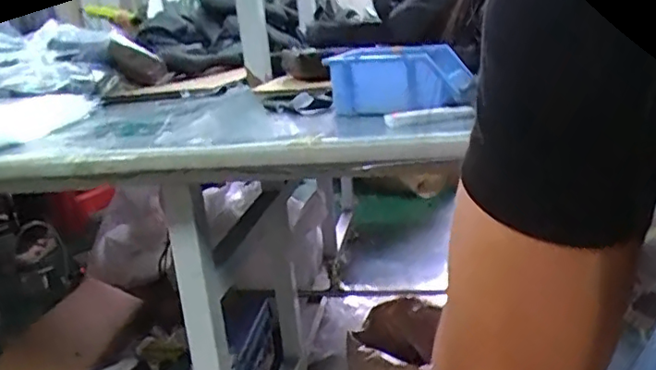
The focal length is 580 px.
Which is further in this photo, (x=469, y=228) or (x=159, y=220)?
(x=159, y=220)

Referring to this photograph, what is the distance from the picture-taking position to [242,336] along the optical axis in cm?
136.7

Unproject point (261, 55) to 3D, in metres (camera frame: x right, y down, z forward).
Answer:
(-0.131, -0.256, 1.146)

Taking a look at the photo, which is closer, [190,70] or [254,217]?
[254,217]

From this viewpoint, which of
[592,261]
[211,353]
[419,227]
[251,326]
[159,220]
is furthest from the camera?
[419,227]

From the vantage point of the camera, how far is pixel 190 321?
87.4 cm

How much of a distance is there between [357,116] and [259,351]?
874 mm

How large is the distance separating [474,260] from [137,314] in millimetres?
1573

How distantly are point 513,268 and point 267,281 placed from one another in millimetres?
1359

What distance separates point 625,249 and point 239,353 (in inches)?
48.31

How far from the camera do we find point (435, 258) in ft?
7.356

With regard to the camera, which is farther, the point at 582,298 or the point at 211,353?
the point at 211,353

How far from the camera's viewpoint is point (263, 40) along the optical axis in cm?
115.1

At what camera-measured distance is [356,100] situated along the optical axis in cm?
76.8

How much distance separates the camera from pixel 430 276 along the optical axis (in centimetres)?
224.4

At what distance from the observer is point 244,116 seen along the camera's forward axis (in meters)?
1.025

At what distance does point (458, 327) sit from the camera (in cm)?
25.0

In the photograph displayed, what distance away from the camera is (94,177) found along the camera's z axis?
742 millimetres

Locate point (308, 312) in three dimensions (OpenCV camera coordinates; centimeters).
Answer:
(-5.3, 34.1, 155.0)

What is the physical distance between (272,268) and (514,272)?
1222 mm

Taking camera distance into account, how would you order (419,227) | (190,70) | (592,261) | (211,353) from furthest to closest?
(419,227)
(190,70)
(211,353)
(592,261)

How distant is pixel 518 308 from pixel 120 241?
6.570 ft

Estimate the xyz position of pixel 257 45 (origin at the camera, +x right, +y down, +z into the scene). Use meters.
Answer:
(-0.138, -0.272, 1.129)
